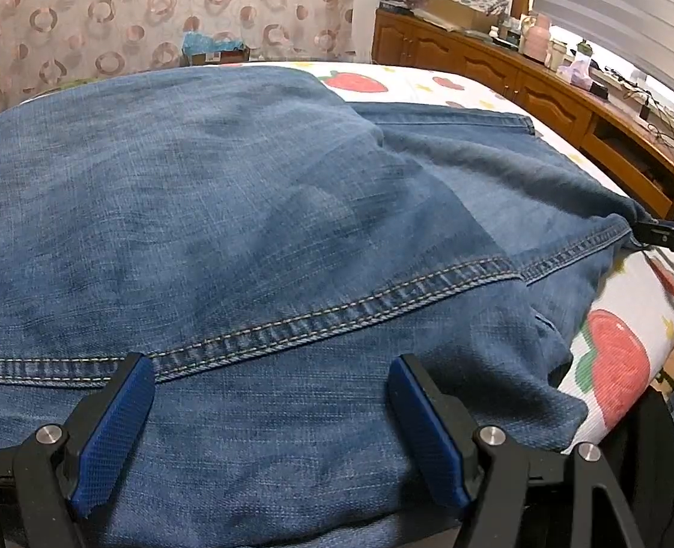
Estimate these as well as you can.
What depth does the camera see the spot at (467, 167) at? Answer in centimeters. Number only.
23.0
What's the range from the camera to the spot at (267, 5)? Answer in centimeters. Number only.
159.5
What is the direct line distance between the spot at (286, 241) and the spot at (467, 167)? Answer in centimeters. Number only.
15.6
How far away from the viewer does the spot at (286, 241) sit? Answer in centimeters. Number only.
13.2
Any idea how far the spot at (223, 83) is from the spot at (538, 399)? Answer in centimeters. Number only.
21.8
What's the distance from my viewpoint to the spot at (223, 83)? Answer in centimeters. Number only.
19.1
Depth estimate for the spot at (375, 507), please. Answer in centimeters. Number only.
8.6
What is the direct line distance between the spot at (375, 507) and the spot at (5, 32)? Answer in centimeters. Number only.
225.7
